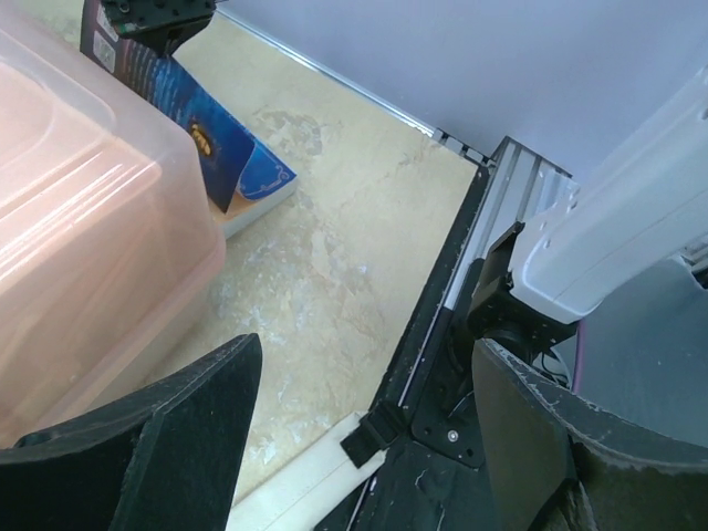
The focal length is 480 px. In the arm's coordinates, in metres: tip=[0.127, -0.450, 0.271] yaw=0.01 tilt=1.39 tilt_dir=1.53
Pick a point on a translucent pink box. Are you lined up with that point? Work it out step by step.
Translucent pink box: pixel (37, 220)
Where the gripper would land if it went straight down: (279, 468)
Offset right in the image ≈ -0.120 m
Offset up in the image ≈ 0.052 m
Image right, in the arm's axes = (cos(yaw), sin(yaw)) = (cos(0.01), sin(0.01)) = (1.000, 0.010)
Image up, in the arm's axes = (-sin(yaw), cos(yaw)) = (-0.010, 1.000)
Move = offset right × image right + offset up × image up = -0.120 × (1.000, 0.010) + 0.052 × (-0.010, 1.000) = (-0.121, 0.051) m
Goal = tip + move = (0.127, -0.450) + (-0.121, 0.051) = (0.006, -0.399) m
Length of the move = √((-0.121)² + 0.051²) = 0.131 m
Lined up (within 0.02 m)? 0.131 ≥ 0.02, so no
